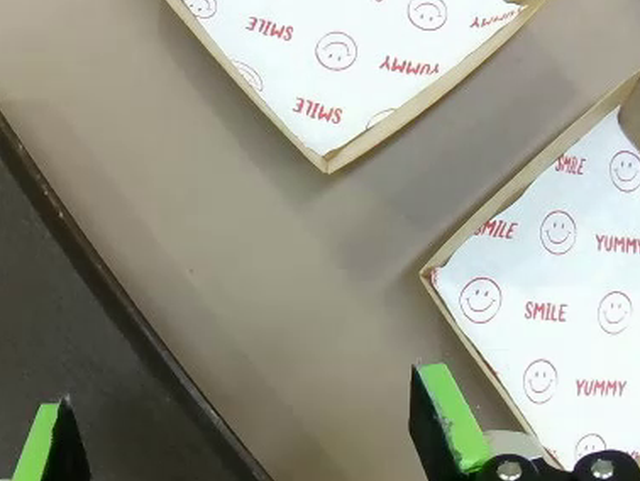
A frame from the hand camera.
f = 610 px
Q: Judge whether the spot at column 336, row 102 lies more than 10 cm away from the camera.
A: yes
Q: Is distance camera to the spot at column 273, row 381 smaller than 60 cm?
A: yes
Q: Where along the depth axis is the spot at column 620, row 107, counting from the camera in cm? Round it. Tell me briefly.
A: About 25 cm.
